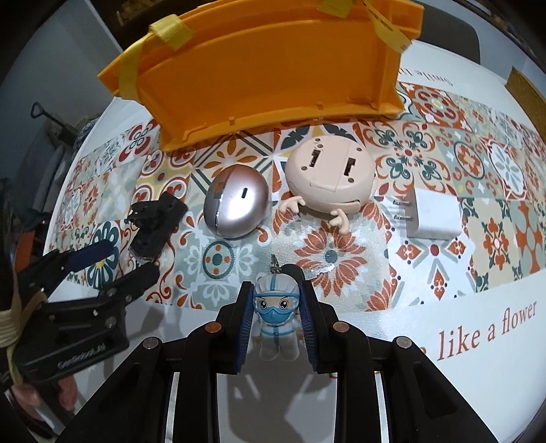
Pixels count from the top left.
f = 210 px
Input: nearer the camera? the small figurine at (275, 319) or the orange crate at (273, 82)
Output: small figurine
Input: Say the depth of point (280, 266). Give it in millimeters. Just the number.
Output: 159
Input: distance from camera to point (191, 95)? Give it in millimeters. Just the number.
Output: 159
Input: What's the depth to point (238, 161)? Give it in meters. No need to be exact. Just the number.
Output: 0.20
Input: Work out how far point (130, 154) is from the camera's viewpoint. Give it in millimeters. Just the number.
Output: 257
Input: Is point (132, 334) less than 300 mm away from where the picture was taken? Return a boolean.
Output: true
